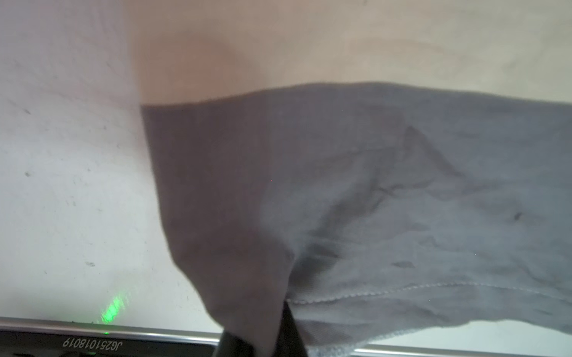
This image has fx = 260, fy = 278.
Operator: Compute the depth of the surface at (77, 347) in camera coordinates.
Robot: 0.183 meters
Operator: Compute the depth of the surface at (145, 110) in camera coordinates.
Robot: 0.088 meters
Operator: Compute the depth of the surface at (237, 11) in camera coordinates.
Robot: 0.070 meters
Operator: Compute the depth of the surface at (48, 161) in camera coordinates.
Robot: 0.098 meters
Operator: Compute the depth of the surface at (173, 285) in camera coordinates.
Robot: 0.154 meters
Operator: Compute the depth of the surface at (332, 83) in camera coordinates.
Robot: 0.080 meters
